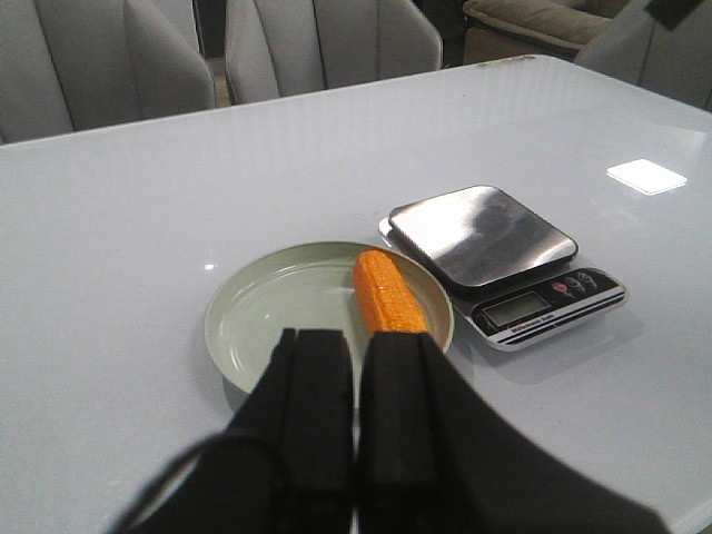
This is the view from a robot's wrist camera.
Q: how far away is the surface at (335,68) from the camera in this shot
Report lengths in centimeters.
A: 122.8
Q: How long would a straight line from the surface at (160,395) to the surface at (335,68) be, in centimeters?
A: 96.9
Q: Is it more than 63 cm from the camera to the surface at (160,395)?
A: nope
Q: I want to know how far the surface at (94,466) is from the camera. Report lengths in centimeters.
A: 36.0
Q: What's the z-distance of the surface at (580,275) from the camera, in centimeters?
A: 48.4
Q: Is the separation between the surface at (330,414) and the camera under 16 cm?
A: yep
